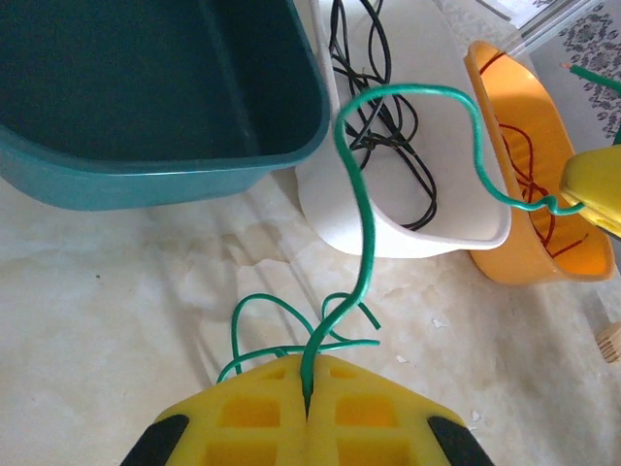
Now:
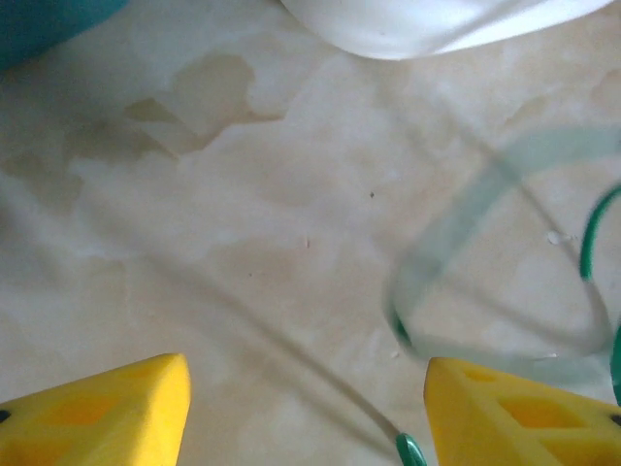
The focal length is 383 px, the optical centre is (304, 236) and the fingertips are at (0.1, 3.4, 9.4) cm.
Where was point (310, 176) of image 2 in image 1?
[296, 294]
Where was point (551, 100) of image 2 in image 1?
[405, 291]
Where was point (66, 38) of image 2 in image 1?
[207, 197]
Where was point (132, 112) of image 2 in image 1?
[225, 237]
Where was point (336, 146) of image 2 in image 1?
[310, 283]
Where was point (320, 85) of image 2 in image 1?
[309, 252]
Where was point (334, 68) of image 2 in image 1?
[317, 246]
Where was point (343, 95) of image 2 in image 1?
[318, 260]
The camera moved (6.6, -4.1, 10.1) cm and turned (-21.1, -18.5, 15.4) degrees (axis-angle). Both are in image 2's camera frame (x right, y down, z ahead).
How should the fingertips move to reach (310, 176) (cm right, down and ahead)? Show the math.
Match in image 1: (296, 294)
Lens distortion: small
Corrected for the turn = (296, 294) rotated by (21.1, 18.5, -15.4) degrees = (421, 133)
Shift in x = 421 - 310 = 111 px
Pixels from centre = 421 - 304 = 117 px
Depth = (focal length * move right - pixels from centre * move ahead) / shift = (383 * 6.6 - 117 * 10.1) / 111 = (2527.8 - 1181.7) / 111 = 1346.1 / 111 = 12.1 cm
Right of the camera = (x - centre x) * depth / focal length = (310 - 304) * 12.1 / 383 = 0.2 cm
Down from the camera = (y - centre y) * depth / focal length = (176 - 236) * 12.1 / 383 = -1.9 cm
Offset = (right, down, depth) - fingertips = (0.2, -1.9, 12.1) - (0.1, 3.4, 9.4) = (0.1, -5.3, 2.7) cm
Between the fingers? no
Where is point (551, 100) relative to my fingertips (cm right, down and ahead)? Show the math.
Match in image 1: (405, 291)
Lens distortion: small
Corrected for the turn = (405, 291) rotated by (21.1, 18.5, -15.4) degrees = (554, 91)
Shift in y = 91 - 100 = -9 px, too small to triangulate
Depth by eye: about 13.9 cm
Right of the camera: about 9.1 cm
Down from the camera: about -5.0 cm
Offset = (right, down, depth) - fingertips = (9.1, -5.0, 13.9) - (0.1, 3.4, 9.4) = (9.0, -8.4, 4.5) cm
Between the fingers? no
